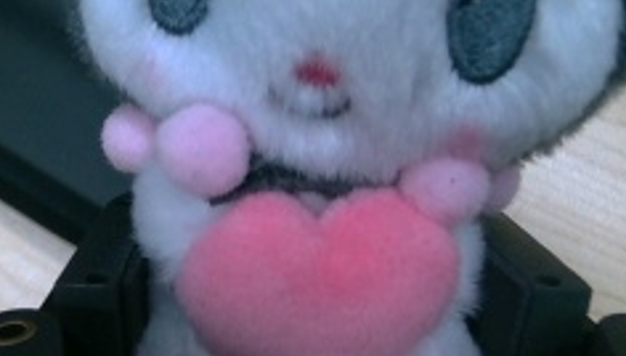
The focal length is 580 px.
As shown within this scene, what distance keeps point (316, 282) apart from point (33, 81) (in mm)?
166

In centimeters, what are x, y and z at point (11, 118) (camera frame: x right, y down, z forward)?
(-10.6, -2.1, 19.4)

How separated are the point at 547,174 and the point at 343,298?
0.150m

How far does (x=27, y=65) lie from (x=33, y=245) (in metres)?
0.064

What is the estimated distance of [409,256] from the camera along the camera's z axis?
0.236ft

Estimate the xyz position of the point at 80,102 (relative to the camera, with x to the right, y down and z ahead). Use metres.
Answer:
(-0.081, -0.026, 0.195)

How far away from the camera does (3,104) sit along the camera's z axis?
19.4cm

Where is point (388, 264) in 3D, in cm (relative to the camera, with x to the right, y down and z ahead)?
(0.9, 1.1, 7.1)

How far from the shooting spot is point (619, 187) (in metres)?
0.201

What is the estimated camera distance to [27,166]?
7.57 inches

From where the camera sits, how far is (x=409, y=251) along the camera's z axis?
72mm

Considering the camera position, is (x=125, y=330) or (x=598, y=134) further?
(x=598, y=134)

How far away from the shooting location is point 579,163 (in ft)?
0.659

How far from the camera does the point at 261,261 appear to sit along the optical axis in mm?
70

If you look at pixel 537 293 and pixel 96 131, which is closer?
pixel 537 293

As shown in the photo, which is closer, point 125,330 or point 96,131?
point 125,330

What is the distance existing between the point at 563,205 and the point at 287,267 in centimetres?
15.4

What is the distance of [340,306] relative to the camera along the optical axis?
0.231 feet

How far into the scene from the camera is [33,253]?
19.0 centimetres

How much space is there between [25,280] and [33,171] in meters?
0.038

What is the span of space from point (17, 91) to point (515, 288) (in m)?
0.180
